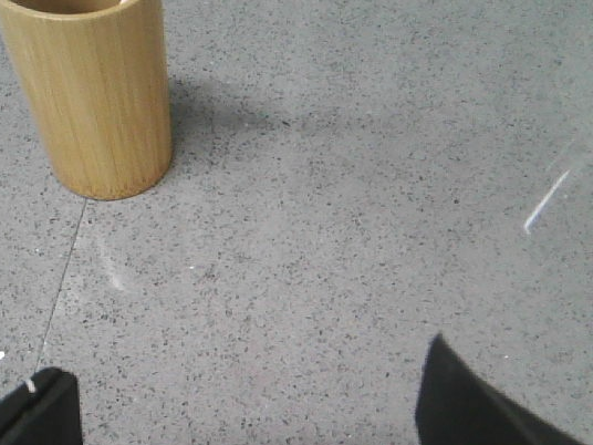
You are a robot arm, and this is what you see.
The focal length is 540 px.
If the gripper were to line up with the bamboo holder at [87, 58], would it shift left or right? Answer in a sentence.
Answer:
I'm going with left.
how much further forward from the jaw tips to the bamboo holder
Tell me briefly.
Answer:
17.2 cm from the fingertips.
Homework: in the wrist camera image, how far above or below the gripper axis is the bamboo holder? Answer in a sentence.
Answer:
Shift 6.6 cm up to line up.
